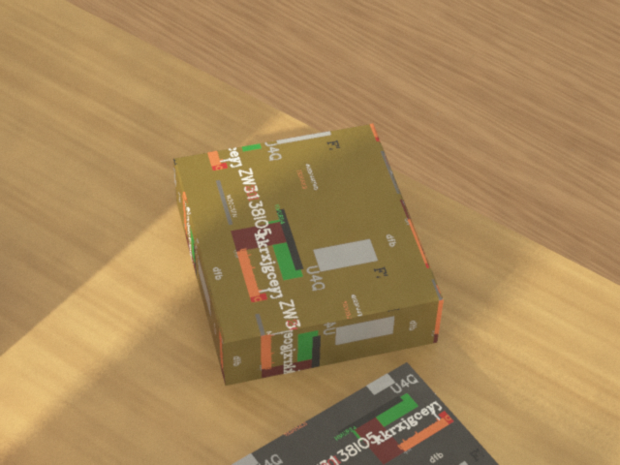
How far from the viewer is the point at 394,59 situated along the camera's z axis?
4.973ft

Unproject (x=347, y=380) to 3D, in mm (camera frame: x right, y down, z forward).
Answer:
(13, 53, 518)

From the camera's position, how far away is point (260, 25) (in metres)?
1.546

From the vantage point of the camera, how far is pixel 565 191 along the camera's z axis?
140.1 cm

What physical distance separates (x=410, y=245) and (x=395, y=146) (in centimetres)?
91.8

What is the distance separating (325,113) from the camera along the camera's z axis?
1.463 meters

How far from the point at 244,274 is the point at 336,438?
2.72 inches

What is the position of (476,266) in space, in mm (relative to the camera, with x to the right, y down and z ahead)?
(63, 13, 552)

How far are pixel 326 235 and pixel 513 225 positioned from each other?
86.7cm

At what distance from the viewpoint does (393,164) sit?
142.0 centimetres

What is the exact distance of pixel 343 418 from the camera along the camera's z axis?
48.9 cm

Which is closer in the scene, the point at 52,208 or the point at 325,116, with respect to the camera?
the point at 52,208

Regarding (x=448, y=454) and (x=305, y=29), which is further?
(x=305, y=29)

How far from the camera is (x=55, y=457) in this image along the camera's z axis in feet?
1.625

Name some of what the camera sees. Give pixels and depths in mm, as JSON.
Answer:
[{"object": "box", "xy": [305, 254], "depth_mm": 520}]

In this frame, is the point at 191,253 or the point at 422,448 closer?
the point at 422,448

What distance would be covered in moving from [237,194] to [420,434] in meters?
0.116

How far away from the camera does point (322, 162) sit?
549mm
